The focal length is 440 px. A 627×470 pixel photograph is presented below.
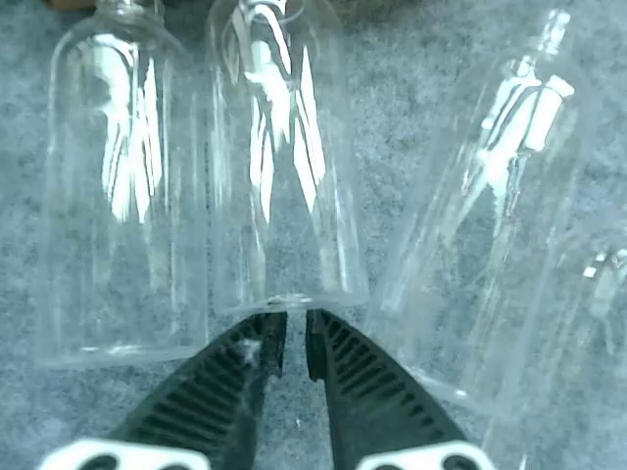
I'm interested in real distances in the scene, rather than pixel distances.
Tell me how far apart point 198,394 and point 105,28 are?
0.134 m

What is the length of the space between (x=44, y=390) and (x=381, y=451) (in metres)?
0.112

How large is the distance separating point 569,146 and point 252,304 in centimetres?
11.7

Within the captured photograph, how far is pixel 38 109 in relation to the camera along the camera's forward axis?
0.494 feet

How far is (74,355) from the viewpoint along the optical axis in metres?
0.137

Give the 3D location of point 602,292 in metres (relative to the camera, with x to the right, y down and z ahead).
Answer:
(0.088, 0.018, 0.140)

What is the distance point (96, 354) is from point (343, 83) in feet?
0.390

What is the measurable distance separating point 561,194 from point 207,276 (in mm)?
119

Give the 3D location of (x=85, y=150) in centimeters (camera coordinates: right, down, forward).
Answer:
(-8.0, -2.9, 14.8)

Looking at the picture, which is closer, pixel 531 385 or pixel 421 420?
pixel 421 420

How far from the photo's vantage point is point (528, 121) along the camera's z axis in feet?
0.490

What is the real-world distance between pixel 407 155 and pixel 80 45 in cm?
12.0

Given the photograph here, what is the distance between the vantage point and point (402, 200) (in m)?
0.145

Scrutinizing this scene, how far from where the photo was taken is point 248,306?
140 mm

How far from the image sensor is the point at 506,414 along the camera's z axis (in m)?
0.135

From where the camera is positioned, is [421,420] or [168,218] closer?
[421,420]

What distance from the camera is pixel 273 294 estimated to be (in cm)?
14.0

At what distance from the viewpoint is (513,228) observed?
14.4 cm

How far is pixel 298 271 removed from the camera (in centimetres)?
14.2

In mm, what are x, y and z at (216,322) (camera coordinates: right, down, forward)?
(-34, 27, 139)
